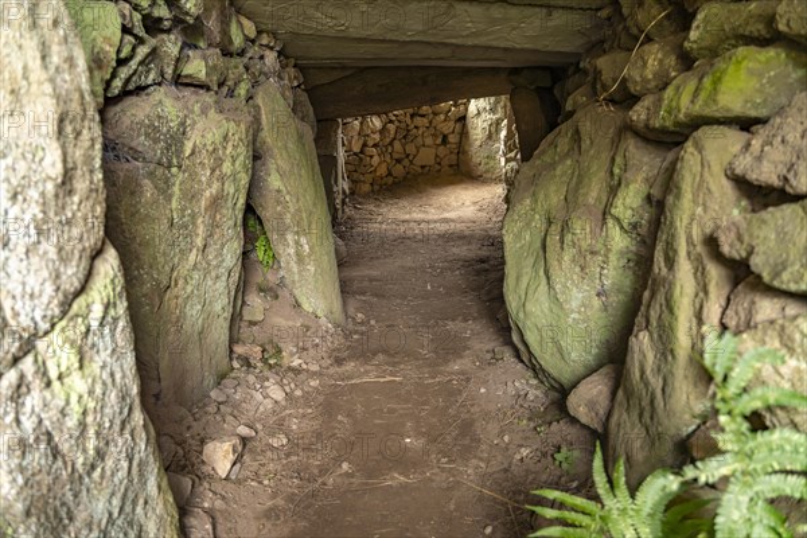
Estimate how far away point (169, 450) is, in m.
3.23
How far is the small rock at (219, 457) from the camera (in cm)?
333.6
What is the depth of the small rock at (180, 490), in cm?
301.0
